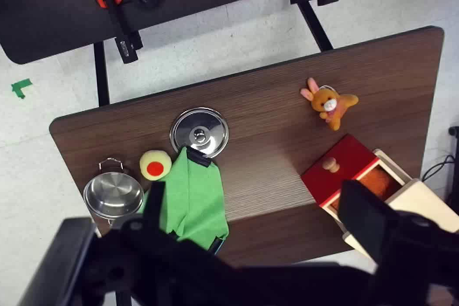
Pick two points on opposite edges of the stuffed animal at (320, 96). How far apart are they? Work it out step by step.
Physical size ≈ 7.3 cm
Edges: (308, 87), (344, 113)
Size in the image = √((344 - 308)² + (113 - 87)²) = 44 px
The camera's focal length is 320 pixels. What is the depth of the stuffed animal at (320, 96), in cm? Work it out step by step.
Depth = focal length · physical size / size in the image = 320 · 7.3 / 44 = 53.1 cm
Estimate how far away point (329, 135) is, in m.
0.560
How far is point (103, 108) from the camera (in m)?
0.501
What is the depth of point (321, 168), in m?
0.558
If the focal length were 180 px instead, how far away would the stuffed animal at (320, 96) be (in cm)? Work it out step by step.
Depth = focal length · physical size / size in the image = 180 · 7.3 / 44 = 29.9 cm
